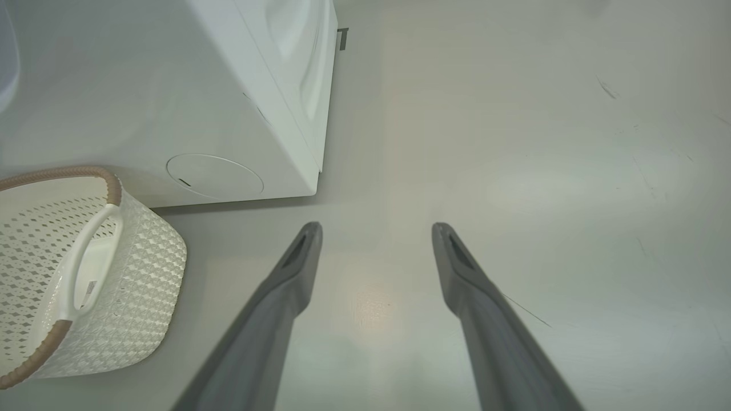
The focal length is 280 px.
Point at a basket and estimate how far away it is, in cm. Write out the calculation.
Position in the image: (143, 269)
Edge pixels: (93, 167), (93, 373)
Size in pixels = 373 − 167 = 206 px
Actual size ≈ 23.2 cm
Depth = focal length × actual size / size in pixels = 280 × 23.2 / 206 = 31.5 cm
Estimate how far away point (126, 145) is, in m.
0.302
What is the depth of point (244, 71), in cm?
24.1
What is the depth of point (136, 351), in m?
0.326
